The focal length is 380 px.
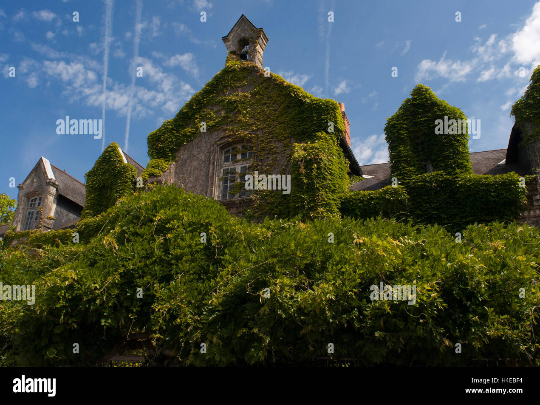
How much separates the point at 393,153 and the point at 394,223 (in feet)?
15.8

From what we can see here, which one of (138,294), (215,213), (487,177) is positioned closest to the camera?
(138,294)

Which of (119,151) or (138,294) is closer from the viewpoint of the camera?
(138,294)

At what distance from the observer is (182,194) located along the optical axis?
939 centimetres

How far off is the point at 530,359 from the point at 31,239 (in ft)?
63.4

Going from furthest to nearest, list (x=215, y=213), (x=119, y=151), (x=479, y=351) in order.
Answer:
1. (x=119, y=151)
2. (x=215, y=213)
3. (x=479, y=351)

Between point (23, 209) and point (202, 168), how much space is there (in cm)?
1210

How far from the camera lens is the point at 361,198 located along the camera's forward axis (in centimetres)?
1232

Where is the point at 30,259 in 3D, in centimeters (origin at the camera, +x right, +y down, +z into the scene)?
(-733, 173, 1161)

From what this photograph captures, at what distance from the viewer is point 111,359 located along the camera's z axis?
9.95 metres

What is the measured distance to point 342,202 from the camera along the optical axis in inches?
492

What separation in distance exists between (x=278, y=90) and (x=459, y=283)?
11273 millimetres

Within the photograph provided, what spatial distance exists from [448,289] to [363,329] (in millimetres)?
1555

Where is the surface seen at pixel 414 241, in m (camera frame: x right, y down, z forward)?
(2.77, 0.75, 7.34)

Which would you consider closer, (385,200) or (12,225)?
(385,200)

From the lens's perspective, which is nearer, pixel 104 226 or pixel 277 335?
pixel 277 335

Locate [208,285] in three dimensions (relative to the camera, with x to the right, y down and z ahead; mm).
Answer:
(-1232, 1676, 7661)

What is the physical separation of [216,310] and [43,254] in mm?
6578

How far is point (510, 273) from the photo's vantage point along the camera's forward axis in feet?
19.3

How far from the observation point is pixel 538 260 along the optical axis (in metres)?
6.62

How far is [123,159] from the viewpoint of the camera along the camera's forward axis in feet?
60.0

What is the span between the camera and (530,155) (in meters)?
11.5

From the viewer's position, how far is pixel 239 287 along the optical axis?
23.0 ft
